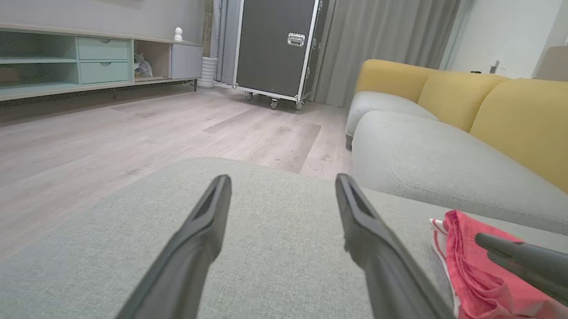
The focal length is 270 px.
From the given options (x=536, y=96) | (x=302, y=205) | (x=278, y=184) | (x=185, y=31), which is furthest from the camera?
(x=185, y=31)

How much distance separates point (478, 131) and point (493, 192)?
0.995m

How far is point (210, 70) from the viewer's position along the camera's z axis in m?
3.155

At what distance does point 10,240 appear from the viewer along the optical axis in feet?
2.217

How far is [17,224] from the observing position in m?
0.732

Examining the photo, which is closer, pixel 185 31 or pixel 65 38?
pixel 65 38

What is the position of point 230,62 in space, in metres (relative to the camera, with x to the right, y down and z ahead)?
(-0.748, -1.366, 3.743)

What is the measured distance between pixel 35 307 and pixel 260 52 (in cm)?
266.7

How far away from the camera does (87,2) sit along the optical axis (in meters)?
1.842

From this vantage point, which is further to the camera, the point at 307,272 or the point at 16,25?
the point at 16,25

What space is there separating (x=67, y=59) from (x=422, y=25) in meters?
3.571

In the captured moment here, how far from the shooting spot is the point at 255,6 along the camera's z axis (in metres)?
2.470

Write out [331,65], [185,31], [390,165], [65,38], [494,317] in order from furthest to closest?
1. [331,65]
2. [185,31]
3. [65,38]
4. [390,165]
5. [494,317]

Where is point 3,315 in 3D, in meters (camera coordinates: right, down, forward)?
(-0.206, 0.115, 0.179)

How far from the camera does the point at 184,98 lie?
8.265 feet

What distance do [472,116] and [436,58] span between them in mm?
2190

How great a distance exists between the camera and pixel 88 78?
66.06 inches

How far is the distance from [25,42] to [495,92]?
8.762 feet

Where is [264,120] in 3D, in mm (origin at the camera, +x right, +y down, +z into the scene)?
(-166, -332, 2288)

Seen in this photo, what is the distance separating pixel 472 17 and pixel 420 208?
124.92 inches

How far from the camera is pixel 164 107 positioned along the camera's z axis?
2150 millimetres

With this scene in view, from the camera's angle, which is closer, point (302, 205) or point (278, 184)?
point (302, 205)

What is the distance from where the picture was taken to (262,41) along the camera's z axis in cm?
255.7
